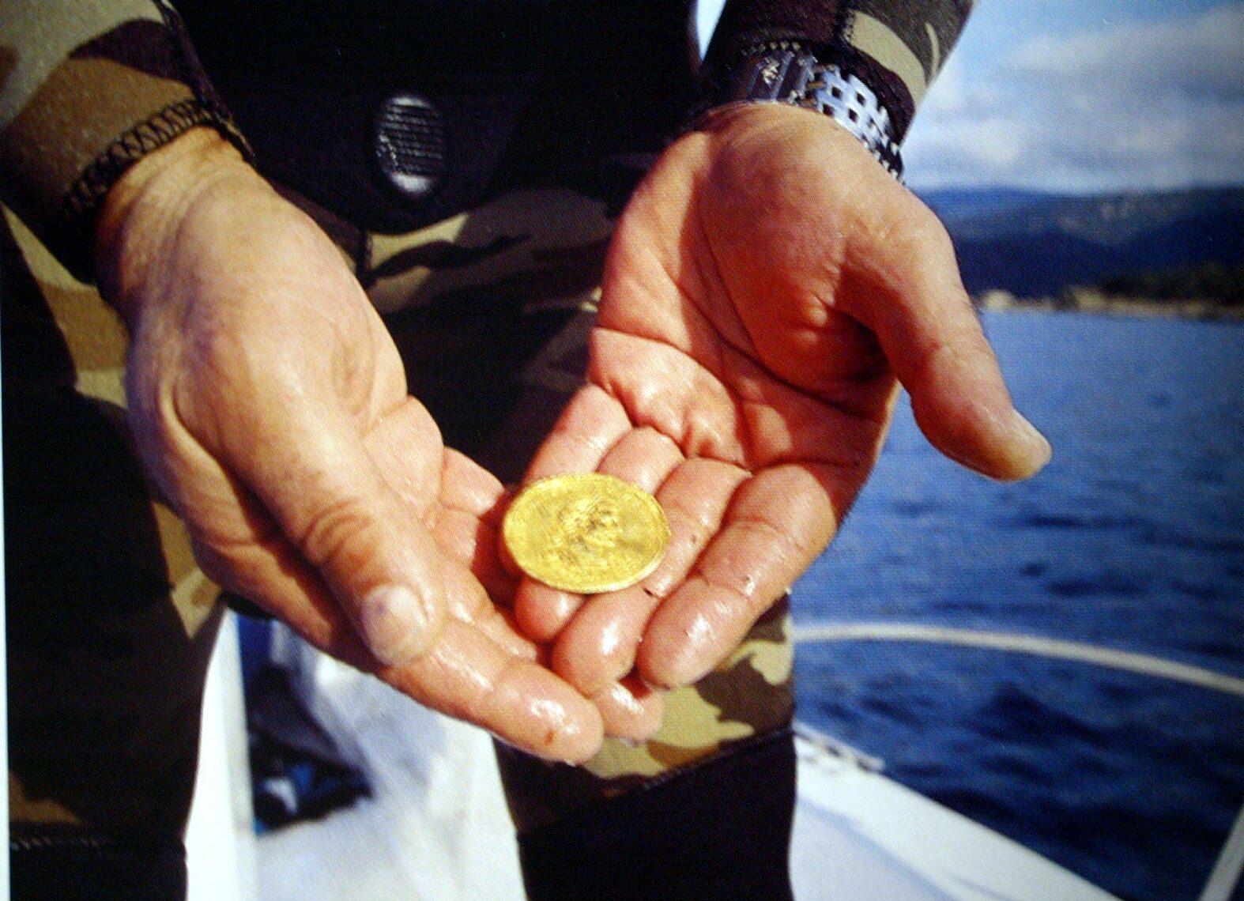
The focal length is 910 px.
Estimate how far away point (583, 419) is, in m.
0.234
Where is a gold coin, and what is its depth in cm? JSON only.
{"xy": [585, 533], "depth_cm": 20.7}
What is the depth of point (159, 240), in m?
0.179
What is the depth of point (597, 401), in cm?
23.9
